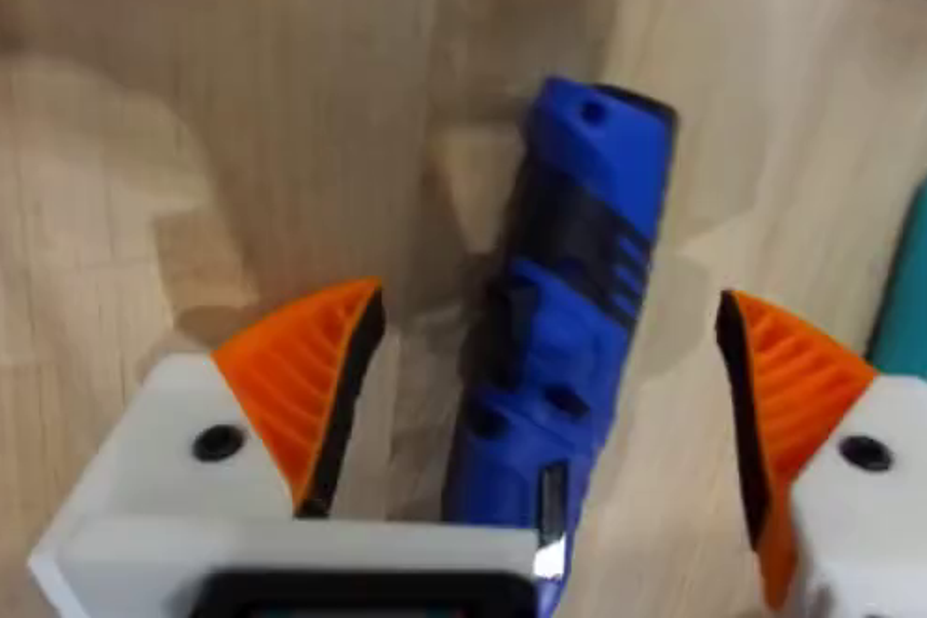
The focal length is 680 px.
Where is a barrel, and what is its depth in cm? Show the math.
Position in the image: (563, 321)
Edges: (478, 326), (624, 362)
Size in the image = √((624 − 478)² + (362 − 326)²) = 150 px
Physical size ≈ 4.4 cm
Distance = focal length × physical size ÷ size in the image = 680 × 4.4 ÷ 150 = 19.9 cm
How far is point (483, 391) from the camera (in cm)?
19.6
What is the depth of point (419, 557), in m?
0.083
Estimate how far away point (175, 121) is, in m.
0.167
